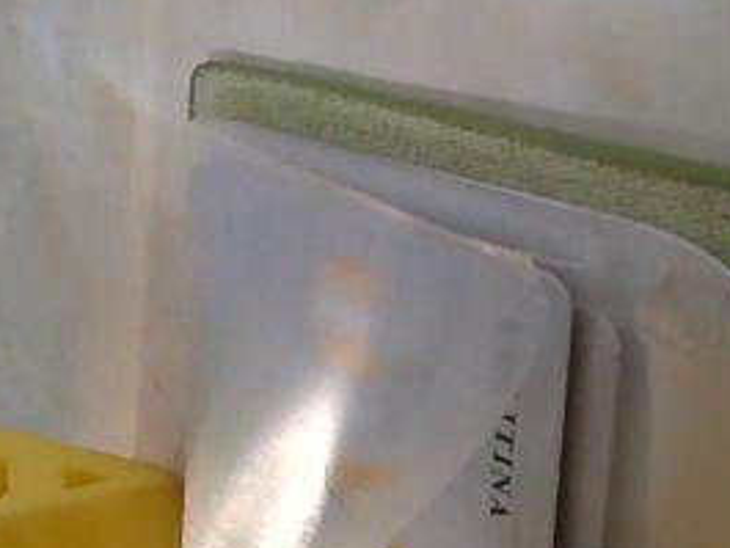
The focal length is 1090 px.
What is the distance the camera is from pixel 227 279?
127 millimetres

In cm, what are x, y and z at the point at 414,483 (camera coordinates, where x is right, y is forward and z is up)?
(0.5, 10.6, -2.0)

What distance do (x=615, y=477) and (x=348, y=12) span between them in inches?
2.06

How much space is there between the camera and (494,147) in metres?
0.096

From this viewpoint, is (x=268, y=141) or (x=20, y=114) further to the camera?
(x=20, y=114)

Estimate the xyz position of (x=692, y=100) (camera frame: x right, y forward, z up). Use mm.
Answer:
(25, 80, 13)

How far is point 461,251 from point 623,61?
0.023m

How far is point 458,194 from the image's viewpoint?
9.9 centimetres

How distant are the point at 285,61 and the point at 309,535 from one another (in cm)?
5.2

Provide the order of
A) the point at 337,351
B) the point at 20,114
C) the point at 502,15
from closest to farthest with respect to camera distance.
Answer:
the point at 502,15 < the point at 337,351 < the point at 20,114

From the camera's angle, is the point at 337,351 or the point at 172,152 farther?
the point at 172,152

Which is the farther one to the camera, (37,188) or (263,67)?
(37,188)

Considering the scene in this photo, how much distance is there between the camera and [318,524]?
0.393 feet

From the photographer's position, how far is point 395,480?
0.108 m

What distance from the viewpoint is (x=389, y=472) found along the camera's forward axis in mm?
109

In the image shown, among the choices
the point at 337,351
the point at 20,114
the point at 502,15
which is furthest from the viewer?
the point at 20,114

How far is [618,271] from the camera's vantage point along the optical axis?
0.280ft

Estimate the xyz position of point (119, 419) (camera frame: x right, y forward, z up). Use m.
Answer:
(-0.035, 0.166, -0.021)

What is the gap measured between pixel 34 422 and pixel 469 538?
0.111 metres

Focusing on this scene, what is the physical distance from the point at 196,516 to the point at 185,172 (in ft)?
0.143

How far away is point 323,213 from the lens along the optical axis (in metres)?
0.112

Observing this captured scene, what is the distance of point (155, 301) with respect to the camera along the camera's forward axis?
150 millimetres

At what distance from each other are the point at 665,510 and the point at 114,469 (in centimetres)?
8.5
